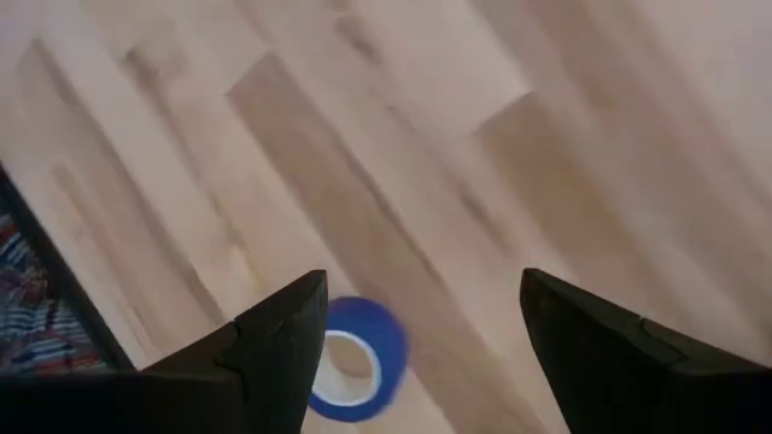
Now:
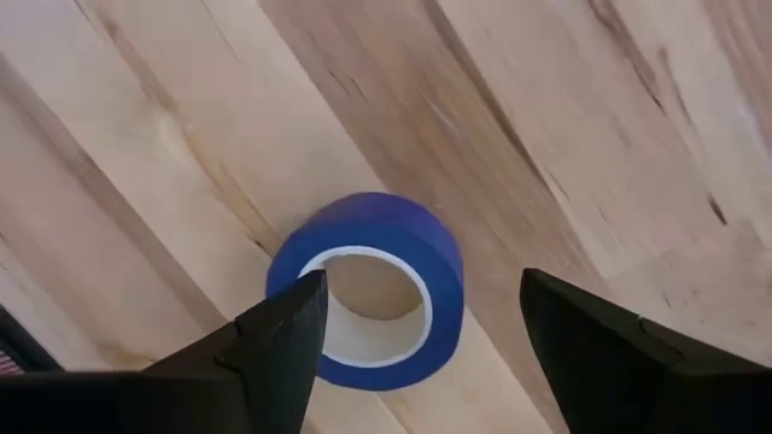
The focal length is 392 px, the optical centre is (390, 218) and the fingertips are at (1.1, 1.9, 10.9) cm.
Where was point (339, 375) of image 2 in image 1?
[325, 410]
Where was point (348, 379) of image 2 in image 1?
[330, 413]
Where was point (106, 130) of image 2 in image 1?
[205, 255]
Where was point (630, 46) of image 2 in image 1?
[485, 218]
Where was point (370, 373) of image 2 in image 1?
[346, 412]
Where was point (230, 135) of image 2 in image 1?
[273, 261]
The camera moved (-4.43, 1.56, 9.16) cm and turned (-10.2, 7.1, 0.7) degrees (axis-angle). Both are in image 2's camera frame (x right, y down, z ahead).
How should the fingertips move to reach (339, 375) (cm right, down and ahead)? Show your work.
Same point in image 1: (325, 410)
Lens distortion: small
Without the rotation = (325, 410) rotated by (10.2, -7.1, -0.7) degrees = (282, 334)
Parallax in x = 282 - 339 = -57 px
Pixels from centre = 282 - 390 = -108 px
Depth = (focal length * move right - pixels from centre * move ahead) / parallax = (392 * (-4.43) - (-108) * 9.16) / (-57) = (-1736.56 - (-989.28)) / (-57) = -747.28 / (-57) = 13.1 cm
Right of the camera = (x - centre x) * depth / focal length = (339 - 390) * 13.1 / 392 = -1.7 cm
Down from the camera = (y - centre y) * depth / focal length = (375 - 218) * 13.1 / 392 = 5.2 cm
Offset = (right, down, depth) - fingertips = (-1.7, 5.2, 13.1) - (1.1, 1.9, 10.9) = (-2.8, 3.3, 2.2) cm
Between the fingers? no
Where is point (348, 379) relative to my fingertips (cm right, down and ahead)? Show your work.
Same point in image 1: (330, 413)
Lens distortion: small
Without the rotation = (330, 413) rotated by (10.2, -7.1, -0.7) degrees = (287, 337)
Parallax in x = 287 - 348 = -61 px
Pixels from centre = 287 - 390 = -103 px
Depth = (focal length * move right - pixels from centre * move ahead) / parallax = (392 * (-4.43) - (-103) * 9.16) / (-61) = (-1736.56 - (-943.48)) / (-61) = -793.08 / (-61) = 13.0 cm
Right of the camera = (x - centre x) * depth / focal length = (348 - 390) * 13.0 / 392 = -1.4 cm
Down from the camera = (y - centre y) * depth / focal length = (379 - 218) * 13.0 / 392 = 5.3 cm
Offset = (right, down, depth) - fingertips = (-1.4, 5.3, 13.0) - (1.1, 1.9, 10.9) = (-2.5, 3.4, 2.1) cm
Between the fingers? no
